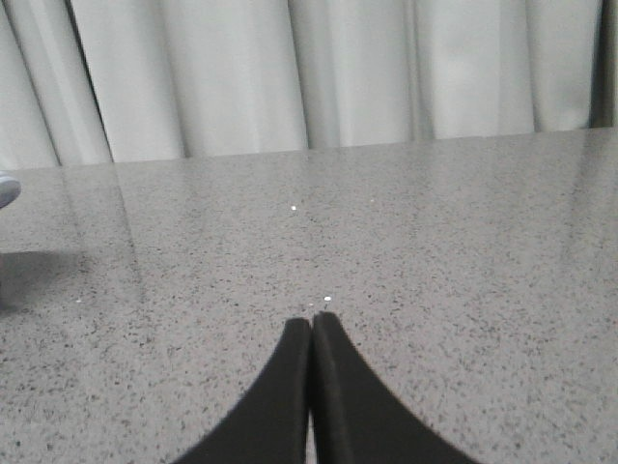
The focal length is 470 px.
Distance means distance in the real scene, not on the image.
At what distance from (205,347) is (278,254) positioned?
0.360 ft

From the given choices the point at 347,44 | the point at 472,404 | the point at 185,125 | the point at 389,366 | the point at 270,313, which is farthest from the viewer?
the point at 185,125

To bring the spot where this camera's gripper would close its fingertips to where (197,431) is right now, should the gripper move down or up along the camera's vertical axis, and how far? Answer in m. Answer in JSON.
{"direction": "down", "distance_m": 0.059}

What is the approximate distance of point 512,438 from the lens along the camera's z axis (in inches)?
7.52

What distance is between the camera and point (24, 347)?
27.3 cm

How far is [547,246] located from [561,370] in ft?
0.427

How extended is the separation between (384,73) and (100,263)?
15.47 inches

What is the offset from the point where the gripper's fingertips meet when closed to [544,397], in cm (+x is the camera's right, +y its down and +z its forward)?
(10.0, 4.5, 9.1)

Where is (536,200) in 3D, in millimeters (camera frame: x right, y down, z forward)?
(192, -18, 409)

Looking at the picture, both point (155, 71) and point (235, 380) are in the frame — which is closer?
point (235, 380)

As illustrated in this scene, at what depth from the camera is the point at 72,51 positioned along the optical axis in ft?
1.913

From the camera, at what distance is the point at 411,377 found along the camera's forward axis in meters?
0.226

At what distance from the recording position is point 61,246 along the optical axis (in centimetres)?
39.9

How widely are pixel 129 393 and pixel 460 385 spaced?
0.157 metres

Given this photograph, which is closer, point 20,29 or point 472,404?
point 472,404

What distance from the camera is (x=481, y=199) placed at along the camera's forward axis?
42.1 cm

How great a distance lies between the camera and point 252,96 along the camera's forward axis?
1.954 feet

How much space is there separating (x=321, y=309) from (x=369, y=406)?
0.690ft

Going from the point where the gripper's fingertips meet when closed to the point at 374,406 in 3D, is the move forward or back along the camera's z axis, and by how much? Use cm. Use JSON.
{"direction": "back", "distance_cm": 4.3}

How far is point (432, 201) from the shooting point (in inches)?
16.73

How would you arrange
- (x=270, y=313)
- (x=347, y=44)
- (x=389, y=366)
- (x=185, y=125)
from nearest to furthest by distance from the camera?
(x=389, y=366)
(x=270, y=313)
(x=347, y=44)
(x=185, y=125)

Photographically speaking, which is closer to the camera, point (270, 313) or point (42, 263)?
point (270, 313)

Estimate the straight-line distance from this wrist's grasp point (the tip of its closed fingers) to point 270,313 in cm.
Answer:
17.1

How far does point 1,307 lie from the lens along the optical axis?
0.316 m

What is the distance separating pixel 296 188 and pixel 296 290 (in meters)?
0.194

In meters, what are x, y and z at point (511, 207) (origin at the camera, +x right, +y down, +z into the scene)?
(0.167, -0.012, 0.400)

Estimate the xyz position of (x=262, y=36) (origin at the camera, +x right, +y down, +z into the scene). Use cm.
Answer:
(-6.0, -22.0, 56.3)
